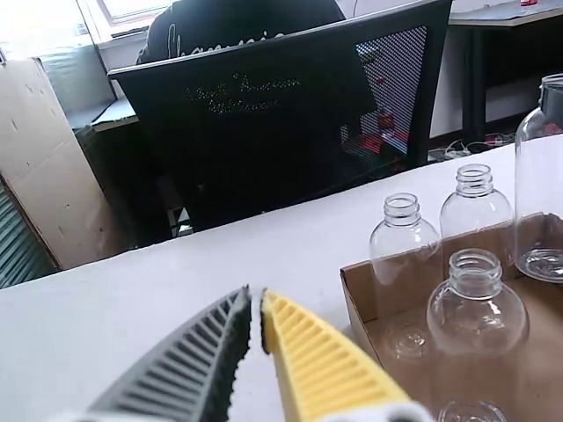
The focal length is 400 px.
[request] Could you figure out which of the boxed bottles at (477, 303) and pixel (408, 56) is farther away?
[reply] pixel (408, 56)
